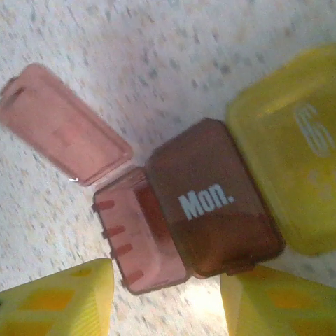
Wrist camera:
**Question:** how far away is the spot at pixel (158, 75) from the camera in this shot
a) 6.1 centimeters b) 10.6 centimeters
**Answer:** b) 10.6 centimeters

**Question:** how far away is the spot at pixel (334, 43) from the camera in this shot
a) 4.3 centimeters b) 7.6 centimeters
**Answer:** b) 7.6 centimeters

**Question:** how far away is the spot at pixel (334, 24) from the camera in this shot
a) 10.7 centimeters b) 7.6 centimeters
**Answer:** b) 7.6 centimeters

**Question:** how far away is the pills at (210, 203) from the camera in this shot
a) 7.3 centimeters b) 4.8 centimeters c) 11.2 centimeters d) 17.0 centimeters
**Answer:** a) 7.3 centimeters

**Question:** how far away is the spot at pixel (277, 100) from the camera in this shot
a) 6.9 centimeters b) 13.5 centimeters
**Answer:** a) 6.9 centimeters

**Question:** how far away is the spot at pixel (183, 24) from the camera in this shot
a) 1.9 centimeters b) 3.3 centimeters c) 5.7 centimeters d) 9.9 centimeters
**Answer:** d) 9.9 centimeters

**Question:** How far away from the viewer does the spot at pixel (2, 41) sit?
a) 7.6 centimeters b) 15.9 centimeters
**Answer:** b) 15.9 centimeters

